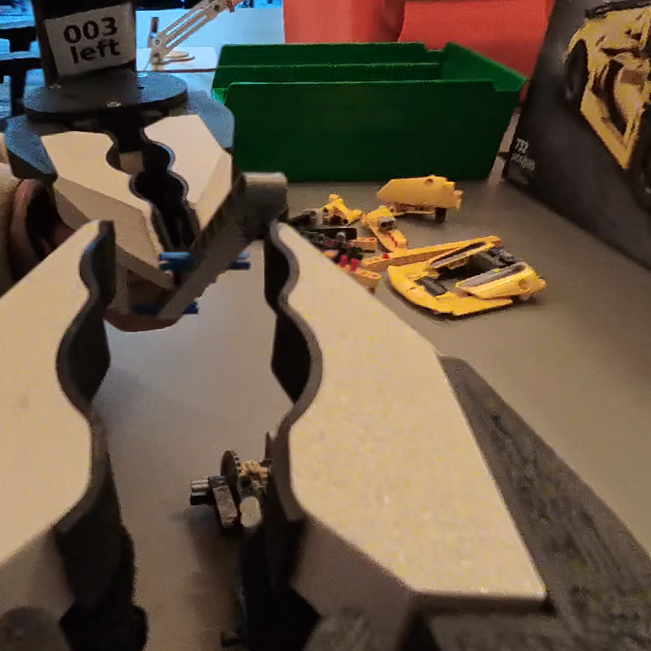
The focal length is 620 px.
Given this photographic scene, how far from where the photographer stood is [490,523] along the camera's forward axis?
0.250 ft

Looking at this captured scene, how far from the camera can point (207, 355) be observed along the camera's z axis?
379 mm

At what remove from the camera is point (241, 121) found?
0.579 m

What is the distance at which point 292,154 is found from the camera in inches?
24.18

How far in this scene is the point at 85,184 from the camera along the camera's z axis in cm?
18.7

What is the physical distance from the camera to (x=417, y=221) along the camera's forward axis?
0.577 meters

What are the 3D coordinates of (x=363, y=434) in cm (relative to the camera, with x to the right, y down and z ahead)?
(0.4, 1.4, 8.4)

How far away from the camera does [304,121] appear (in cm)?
59.2

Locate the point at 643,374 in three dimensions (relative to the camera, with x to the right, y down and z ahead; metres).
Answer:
(0.178, 0.025, 0.415)

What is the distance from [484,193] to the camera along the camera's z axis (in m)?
0.648

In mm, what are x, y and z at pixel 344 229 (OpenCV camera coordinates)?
(9, -80, 512)

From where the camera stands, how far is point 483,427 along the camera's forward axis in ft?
0.291
